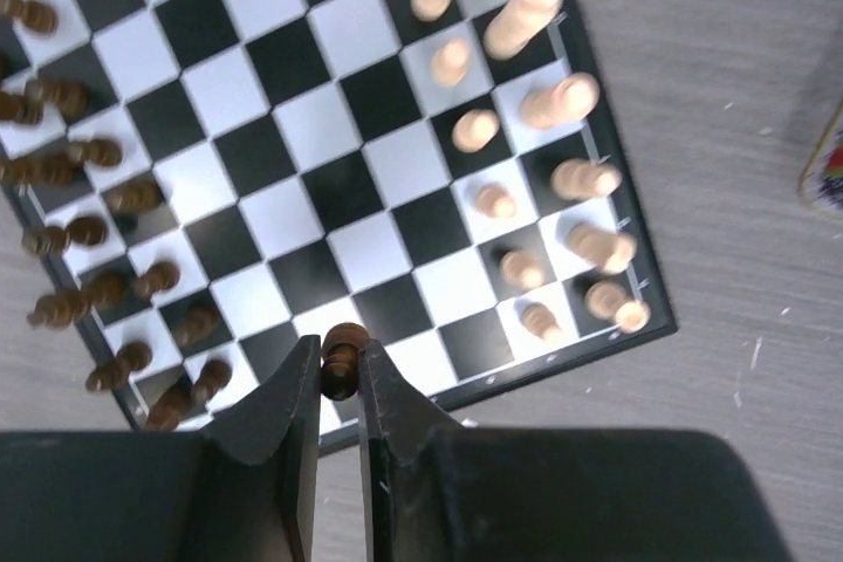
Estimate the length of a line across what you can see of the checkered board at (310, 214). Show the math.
True size ≈ 30.3 cm
Edge pixels: (18, 214), (641, 214)
Size in the image = 641 − 18 = 623 px
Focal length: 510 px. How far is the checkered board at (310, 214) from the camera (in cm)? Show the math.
Distance from the camera = focal length × true size ÷ size in the image = 510 × 30.3 ÷ 623 = 24.8 cm
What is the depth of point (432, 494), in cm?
4.0
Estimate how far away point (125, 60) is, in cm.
23.3
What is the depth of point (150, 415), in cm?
25.0
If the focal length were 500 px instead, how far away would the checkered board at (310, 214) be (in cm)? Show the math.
Distance from the camera = focal length × true size ÷ size in the image = 500 × 30.3 ÷ 623 = 24.3 cm
